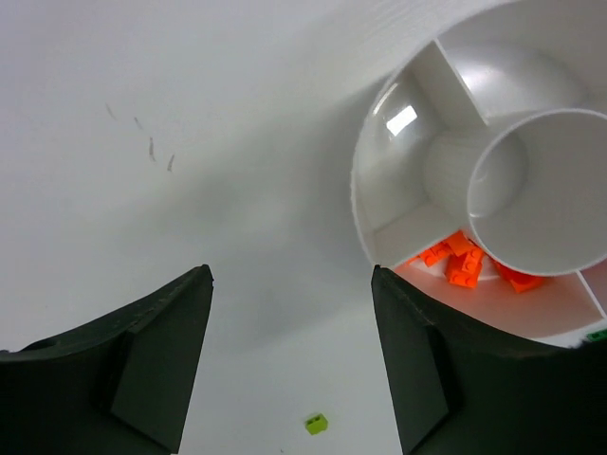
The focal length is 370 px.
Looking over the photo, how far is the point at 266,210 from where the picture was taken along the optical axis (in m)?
0.271

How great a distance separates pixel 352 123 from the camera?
248 millimetres

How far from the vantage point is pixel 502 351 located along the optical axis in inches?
2.40

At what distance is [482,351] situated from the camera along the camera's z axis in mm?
61

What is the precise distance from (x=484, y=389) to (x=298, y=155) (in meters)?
0.217

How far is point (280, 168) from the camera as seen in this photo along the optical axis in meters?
0.262

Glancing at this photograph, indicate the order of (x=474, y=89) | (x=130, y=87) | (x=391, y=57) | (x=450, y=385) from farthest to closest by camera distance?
(x=130, y=87) → (x=391, y=57) → (x=474, y=89) → (x=450, y=385)

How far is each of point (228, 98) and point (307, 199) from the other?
0.290 ft

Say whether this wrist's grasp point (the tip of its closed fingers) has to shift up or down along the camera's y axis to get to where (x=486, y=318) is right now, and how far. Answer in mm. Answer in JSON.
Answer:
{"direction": "down", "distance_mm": 30}

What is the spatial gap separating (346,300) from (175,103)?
0.188 m

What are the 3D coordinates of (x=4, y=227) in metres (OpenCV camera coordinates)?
(-0.248, 0.000, 0.302)

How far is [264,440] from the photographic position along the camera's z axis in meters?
0.323

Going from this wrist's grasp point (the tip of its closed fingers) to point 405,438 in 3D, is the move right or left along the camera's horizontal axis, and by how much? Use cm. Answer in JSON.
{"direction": "right", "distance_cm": 3.4}

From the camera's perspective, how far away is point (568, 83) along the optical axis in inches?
7.96

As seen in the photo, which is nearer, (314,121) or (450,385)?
(450,385)

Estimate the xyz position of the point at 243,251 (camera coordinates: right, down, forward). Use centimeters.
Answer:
(-4.8, 1.8, 28.1)

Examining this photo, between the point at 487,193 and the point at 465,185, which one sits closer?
the point at 465,185

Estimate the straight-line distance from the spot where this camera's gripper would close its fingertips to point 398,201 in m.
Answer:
0.111

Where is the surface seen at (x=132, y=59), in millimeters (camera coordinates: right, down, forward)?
(-121, -117, 255)

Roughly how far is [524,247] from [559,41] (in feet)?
0.337

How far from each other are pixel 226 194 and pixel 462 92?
174 mm

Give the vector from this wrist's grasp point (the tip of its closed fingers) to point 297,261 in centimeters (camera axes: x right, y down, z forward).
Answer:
(-0.1, 0.6, 12.8)

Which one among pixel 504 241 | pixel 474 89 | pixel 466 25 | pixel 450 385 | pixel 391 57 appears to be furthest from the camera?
pixel 391 57

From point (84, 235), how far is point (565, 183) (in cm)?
32.4

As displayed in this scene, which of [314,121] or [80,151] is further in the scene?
[80,151]

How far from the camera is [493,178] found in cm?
22.3

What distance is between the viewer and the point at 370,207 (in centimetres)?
23.4
